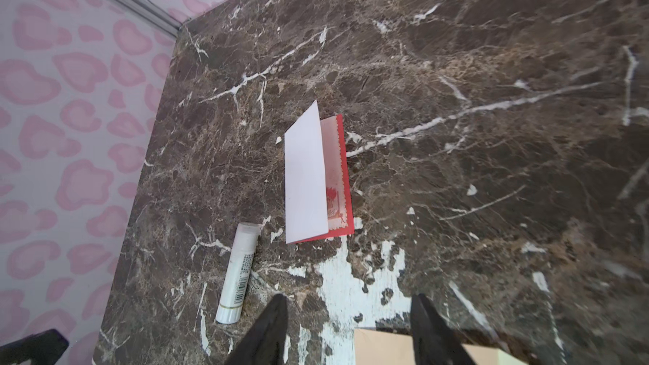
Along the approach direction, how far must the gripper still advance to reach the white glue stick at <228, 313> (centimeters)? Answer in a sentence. Ignoring sideways offset, the white glue stick at <228, 313> is ahead of the fingertips along the gripper's axis by 10.1 cm.
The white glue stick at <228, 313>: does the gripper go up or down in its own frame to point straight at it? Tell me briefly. You'd move down.
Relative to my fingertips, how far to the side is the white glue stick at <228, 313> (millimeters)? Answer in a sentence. I need to move sideways to line up with the white glue stick at <228, 313>, and the move is 126 mm left.
